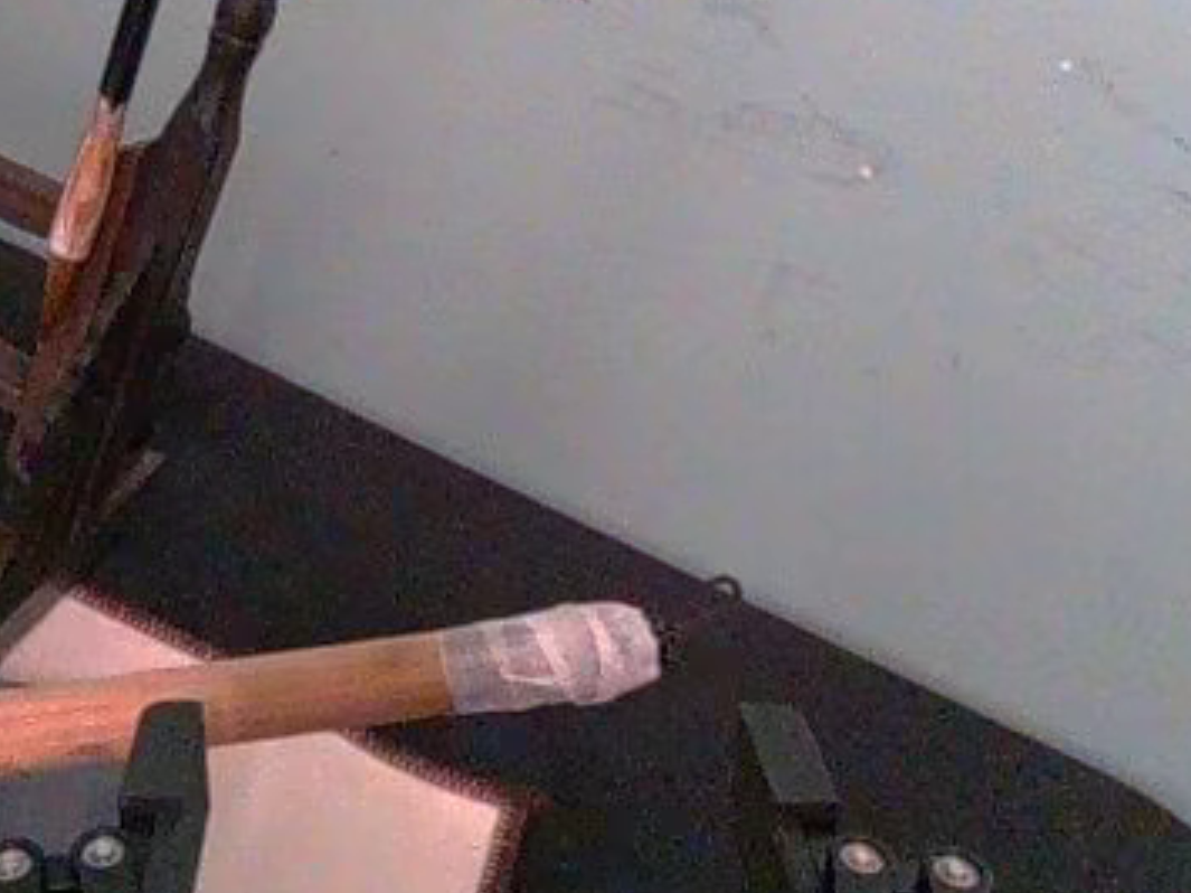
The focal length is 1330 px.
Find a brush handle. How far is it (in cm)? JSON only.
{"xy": [572, 652], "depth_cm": 20.4}
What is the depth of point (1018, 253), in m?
0.411
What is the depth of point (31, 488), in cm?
30.7
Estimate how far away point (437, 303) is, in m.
0.469
